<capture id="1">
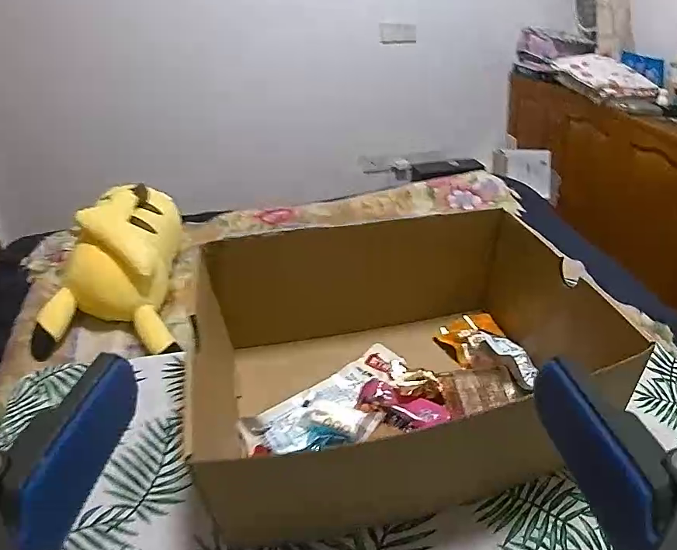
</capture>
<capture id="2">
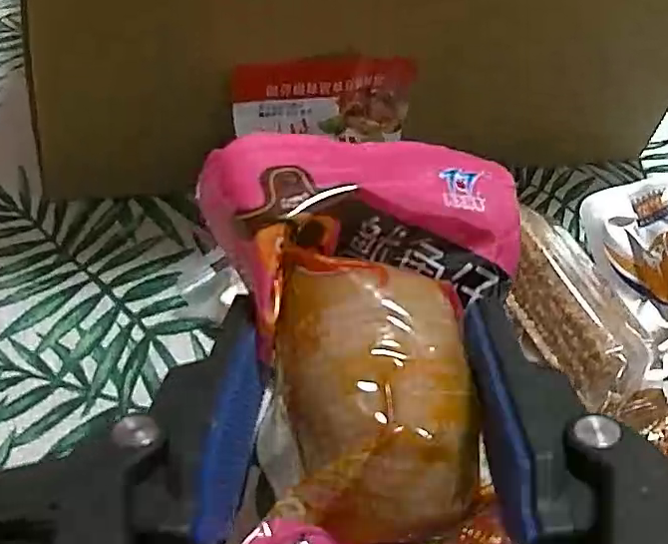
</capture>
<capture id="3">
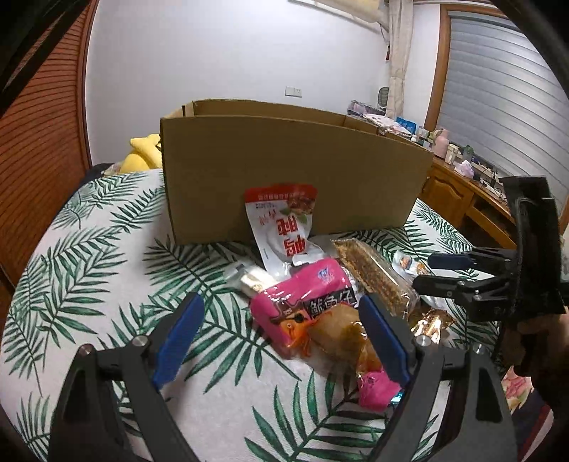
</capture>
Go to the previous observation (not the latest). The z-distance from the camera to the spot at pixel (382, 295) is 4.6 in.
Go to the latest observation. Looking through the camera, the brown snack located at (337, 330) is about 4.9 in away.
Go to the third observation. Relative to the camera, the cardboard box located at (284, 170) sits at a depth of 7.2 in.
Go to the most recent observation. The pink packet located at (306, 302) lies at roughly 5.7 in from the camera.
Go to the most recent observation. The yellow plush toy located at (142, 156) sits 26.9 in from the camera.
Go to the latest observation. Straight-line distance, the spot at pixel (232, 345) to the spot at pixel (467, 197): 57.4 in.
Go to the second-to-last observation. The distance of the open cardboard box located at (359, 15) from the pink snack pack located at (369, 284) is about 4.4 in.
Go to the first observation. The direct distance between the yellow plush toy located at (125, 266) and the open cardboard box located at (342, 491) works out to 29.7 in.
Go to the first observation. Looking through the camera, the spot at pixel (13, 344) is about 30.6 in away.
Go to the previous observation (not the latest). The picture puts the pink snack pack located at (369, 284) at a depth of 4.6 in.
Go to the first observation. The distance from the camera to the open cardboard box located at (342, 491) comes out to 10.5 in.
